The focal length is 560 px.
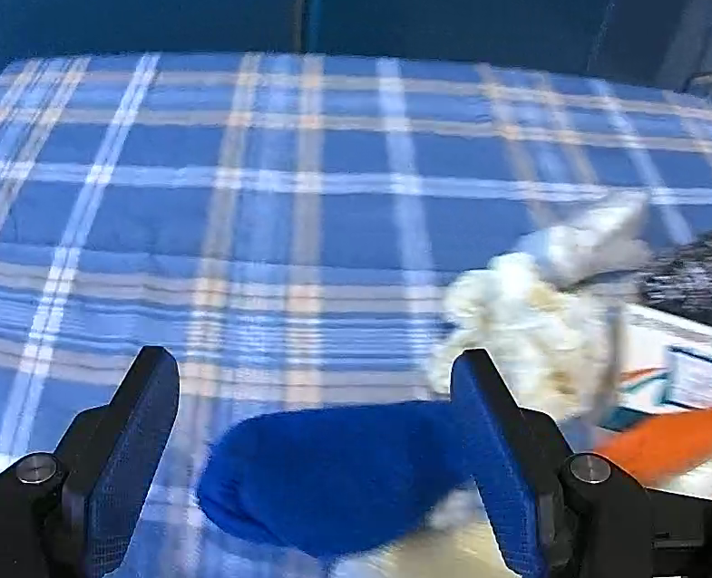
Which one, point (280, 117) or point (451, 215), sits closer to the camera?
point (451, 215)

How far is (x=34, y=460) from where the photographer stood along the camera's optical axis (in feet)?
0.250

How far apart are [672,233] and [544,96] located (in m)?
0.124

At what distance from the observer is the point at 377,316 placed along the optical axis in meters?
0.221

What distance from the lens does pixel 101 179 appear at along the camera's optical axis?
251 millimetres

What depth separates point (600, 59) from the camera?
75.4cm

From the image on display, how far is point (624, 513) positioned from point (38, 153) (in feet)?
0.979

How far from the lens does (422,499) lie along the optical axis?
0.482 ft

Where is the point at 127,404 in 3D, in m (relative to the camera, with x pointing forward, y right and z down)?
(0.096, -0.041, 0.022)

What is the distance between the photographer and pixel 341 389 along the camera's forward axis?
201 millimetres

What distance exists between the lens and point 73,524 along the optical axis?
68 millimetres

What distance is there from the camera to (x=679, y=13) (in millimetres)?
752

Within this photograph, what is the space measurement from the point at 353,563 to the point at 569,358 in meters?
0.090

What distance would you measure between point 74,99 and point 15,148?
0.050 metres

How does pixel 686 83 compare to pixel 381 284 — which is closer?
pixel 381 284

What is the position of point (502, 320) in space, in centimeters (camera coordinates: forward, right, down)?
(18.0, 4.8, 1.1)

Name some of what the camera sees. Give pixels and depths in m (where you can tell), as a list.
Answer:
- orange scrap (687, 437)
- crumpled pale paper ball (523, 332): 0.174 m
- steel scourer (705, 278): 0.209 m
- blue plaid table (242, 210): 0.247 m
- white-and-teal box (696, 373): 0.192 m
- blue wad (324, 486): 0.139 m

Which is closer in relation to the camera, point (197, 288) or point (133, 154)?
point (197, 288)
